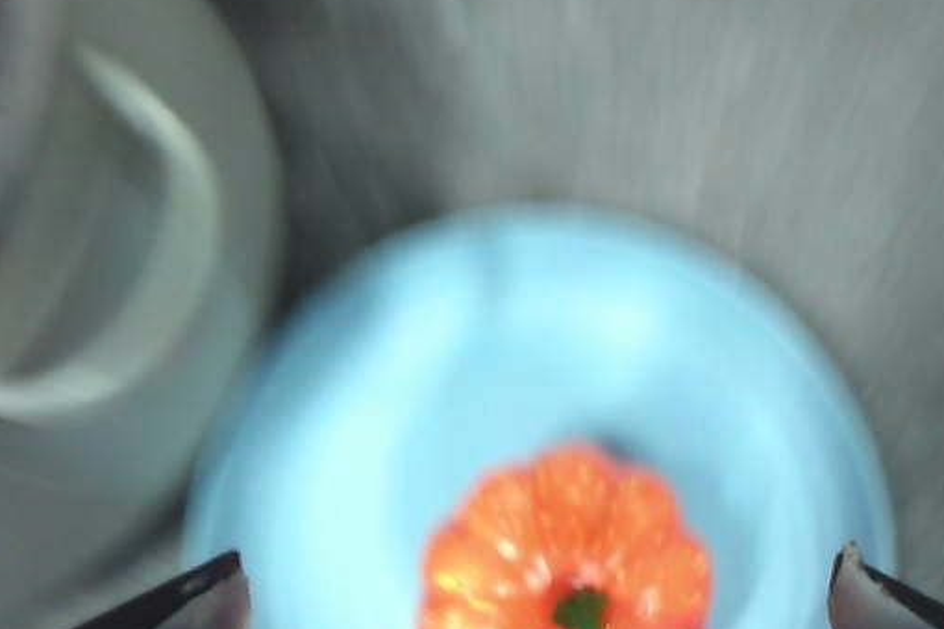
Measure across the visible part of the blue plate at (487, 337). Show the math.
Physical span ~ 20.8 cm
Edge pixels: (187, 533), (893, 533)
Span in the image = 893 - 187 = 706 px
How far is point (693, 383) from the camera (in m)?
0.267
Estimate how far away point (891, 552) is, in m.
0.234
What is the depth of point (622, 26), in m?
0.297
